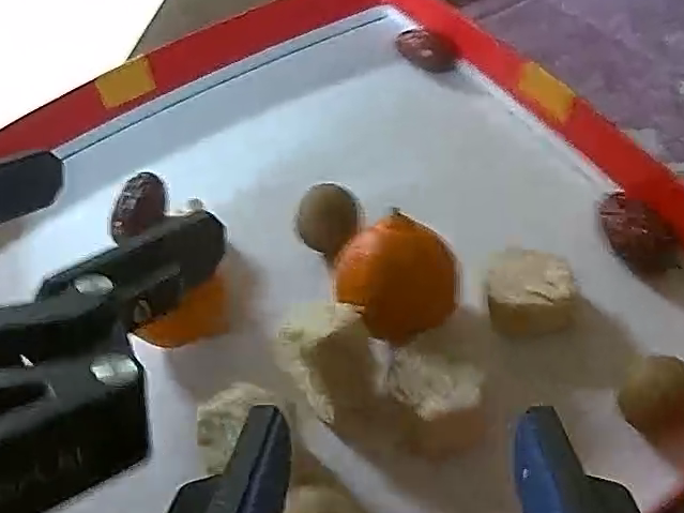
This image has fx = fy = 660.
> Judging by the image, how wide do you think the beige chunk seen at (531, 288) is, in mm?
25 millimetres
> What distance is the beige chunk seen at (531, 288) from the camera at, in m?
0.180 metres
